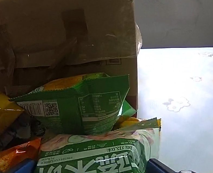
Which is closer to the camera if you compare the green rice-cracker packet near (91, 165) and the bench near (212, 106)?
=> The green rice-cracker packet, by the look of it.
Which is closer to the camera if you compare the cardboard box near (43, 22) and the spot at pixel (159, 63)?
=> The cardboard box near (43, 22), by the look of it.
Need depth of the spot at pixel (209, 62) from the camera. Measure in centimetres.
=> Maybe 44.5 centimetres.
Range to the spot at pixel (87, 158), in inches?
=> Roughly 4.7 inches from the viewpoint.
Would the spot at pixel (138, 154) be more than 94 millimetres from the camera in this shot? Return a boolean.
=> True
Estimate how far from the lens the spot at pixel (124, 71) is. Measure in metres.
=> That's 0.273 metres.
